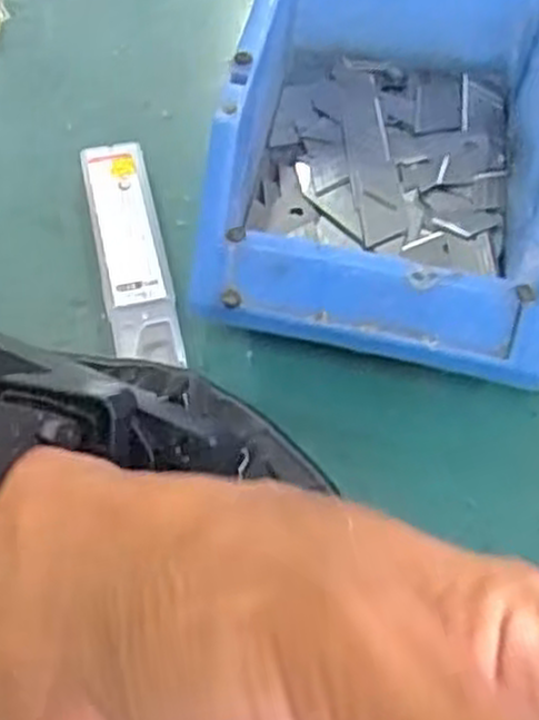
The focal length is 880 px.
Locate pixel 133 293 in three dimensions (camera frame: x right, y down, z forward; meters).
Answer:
(-0.049, -0.024, 0.313)

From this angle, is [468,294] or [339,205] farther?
[339,205]

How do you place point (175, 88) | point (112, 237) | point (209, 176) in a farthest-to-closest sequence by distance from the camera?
point (175, 88) > point (112, 237) > point (209, 176)

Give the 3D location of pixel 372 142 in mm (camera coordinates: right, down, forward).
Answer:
(43, -91, 366)

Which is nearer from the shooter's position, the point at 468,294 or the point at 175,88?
the point at 468,294

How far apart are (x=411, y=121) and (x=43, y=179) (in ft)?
0.523

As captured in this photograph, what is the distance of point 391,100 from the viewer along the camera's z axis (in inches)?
15.08

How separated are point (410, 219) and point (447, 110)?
0.221 feet

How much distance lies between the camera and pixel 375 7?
0.379m

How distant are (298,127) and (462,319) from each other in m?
0.128

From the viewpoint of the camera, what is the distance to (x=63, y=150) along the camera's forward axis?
0.364m

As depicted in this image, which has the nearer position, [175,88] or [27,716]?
[27,716]

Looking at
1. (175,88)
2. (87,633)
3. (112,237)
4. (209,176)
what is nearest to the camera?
(87,633)

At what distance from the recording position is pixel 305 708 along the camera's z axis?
0.386 ft

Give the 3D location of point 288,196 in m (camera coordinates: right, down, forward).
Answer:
(0.008, -0.065, 0.348)

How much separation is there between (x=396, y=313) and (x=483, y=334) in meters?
0.028

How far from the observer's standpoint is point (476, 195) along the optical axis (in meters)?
0.354

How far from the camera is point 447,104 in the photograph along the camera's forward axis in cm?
38.2

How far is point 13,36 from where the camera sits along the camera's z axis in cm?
39.2

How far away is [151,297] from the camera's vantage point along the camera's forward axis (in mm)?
313

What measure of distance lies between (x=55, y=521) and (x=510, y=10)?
308 mm

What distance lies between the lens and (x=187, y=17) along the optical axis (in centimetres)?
40.2

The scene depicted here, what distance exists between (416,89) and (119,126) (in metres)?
0.133
